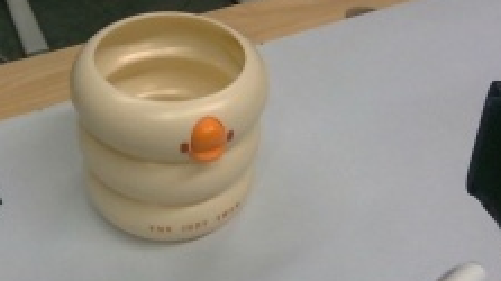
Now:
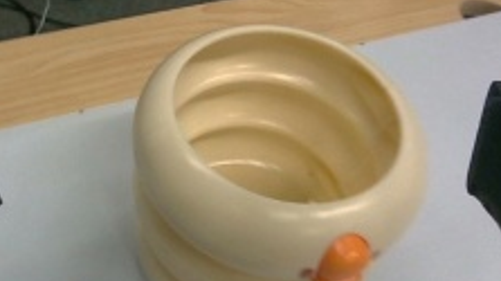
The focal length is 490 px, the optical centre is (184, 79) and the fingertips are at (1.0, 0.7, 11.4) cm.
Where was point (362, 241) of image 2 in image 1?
[217, 121]
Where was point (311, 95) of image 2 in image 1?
[197, 61]
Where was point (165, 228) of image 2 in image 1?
[97, 143]
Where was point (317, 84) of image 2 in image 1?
[196, 49]
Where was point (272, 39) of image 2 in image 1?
[163, 23]
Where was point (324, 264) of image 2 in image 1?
[193, 138]
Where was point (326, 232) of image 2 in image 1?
[192, 117]
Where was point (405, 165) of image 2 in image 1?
[245, 77]
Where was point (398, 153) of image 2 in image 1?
[243, 70]
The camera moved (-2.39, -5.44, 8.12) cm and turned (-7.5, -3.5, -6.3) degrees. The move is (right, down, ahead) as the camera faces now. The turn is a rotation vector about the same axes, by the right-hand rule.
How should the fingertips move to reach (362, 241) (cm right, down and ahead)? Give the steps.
Same point in image 1: (217, 121)
Lens distortion: small
With the camera's turn undone = (217, 121) rotated by (7.5, 3.5, 6.3) degrees = (246, 62)
Shift in y = 62 - 241 = -179 px
Pixels from centre = 62 - 79 = -17 px
Depth = (focal length * move down - pixels from centre * move ahead) / shift = (490 * (-5.44) - (-17) * 8.12) / (-179) = (-2665.6 - (-138.04)) / (-179) = -2527.56 / (-179) = 14.1 cm
Right of the camera = (x - centre x) * depth / focal length = (362 - 184) * 14.1 / 490 = 5.1 cm
Down from the camera = (y - centre y) * depth / focal length = (241 - 79) * 14.1 / 490 = 4.7 cm
Offset = (right, down, depth) - fingertips = (5.1, 4.7, 14.1) - (1.0, 0.7, 11.4) = (4.1, 4.0, 2.7) cm
Is that point where the fingertips would close? no
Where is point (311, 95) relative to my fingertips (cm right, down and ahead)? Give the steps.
Same point in image 1: (197, 61)
Lens distortion: small
With the camera's turn undone = (197, 61) rotated by (7.5, 3.5, 6.3) degrees = (233, -1)
Shift in y = -1 - 95 = -96 px
Pixels from centre = -1 - 79 = -80 px
Depth = (focal length * move down - pixels from centre * move ahead) / shift = (490 * (-5.44) - (-80) * 8.12) / (-96) = (-2665.6 - (-649.6)) / (-96) = -2016 / (-96) = 21.0 cm
Right of the camera = (x - centre x) * depth / focal length = (311 - 184) * 21.0 / 490 = 5.4 cm
Down from the camera = (y - centre y) * depth / focal length = (95 - 79) * 21.0 / 490 = 0.7 cm
Offset = (right, down, depth) - fingertips = (5.4, 0.7, 21.0) - (1.0, 0.7, 11.4) = (4.4, 0.0, 9.6) cm
Is that point where the fingertips would close? no
